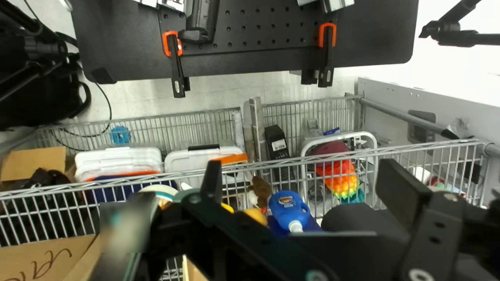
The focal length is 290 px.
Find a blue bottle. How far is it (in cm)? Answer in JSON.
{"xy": [290, 210], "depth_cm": 57.3}
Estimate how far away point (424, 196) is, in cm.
12.3
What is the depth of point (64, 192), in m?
0.589
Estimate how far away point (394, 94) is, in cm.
101.4
